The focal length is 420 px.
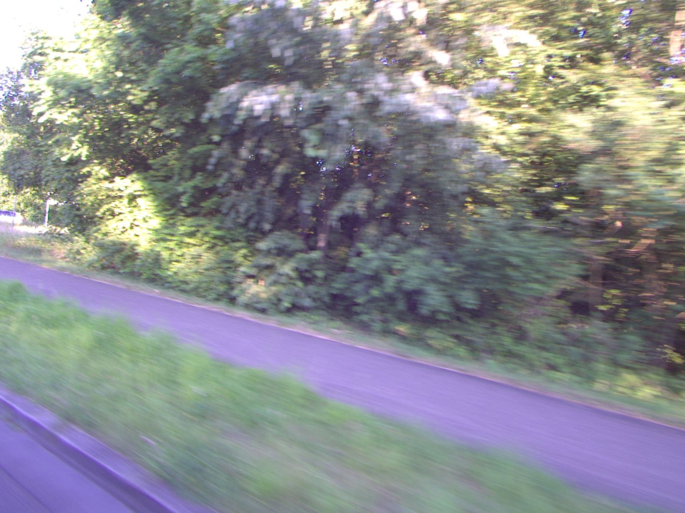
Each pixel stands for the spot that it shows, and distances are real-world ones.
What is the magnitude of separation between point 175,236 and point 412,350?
6.70 metres

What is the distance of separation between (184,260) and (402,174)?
6329 millimetres

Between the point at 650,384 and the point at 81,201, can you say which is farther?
the point at 81,201

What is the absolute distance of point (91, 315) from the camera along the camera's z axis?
21.6 ft

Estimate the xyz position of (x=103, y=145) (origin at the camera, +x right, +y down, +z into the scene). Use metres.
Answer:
(-7.67, -3.44, 13.66)

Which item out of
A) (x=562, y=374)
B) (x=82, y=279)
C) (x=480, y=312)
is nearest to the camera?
(x=562, y=374)

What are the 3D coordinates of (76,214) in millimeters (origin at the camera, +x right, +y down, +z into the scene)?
(-8646, -1314, 13795)

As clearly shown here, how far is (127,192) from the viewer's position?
1171 centimetres

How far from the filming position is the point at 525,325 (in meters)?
6.38

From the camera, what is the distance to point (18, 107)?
55.2ft

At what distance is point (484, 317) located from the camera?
25.7 ft

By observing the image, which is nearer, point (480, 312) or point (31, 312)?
point (31, 312)

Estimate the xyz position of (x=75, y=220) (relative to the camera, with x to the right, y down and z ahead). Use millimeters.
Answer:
(-8491, -1103, 13510)

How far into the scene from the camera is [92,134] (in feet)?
36.6

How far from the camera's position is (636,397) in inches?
221

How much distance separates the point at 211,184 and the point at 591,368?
8492 millimetres

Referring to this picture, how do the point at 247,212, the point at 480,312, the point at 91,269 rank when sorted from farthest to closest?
the point at 91,269, the point at 247,212, the point at 480,312

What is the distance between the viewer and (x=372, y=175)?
1082 centimetres

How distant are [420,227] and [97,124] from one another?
29.6ft

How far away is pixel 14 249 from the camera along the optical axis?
16.4m

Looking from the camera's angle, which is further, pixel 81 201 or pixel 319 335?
pixel 81 201

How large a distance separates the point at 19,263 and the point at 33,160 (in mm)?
5333

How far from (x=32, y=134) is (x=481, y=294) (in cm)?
1683
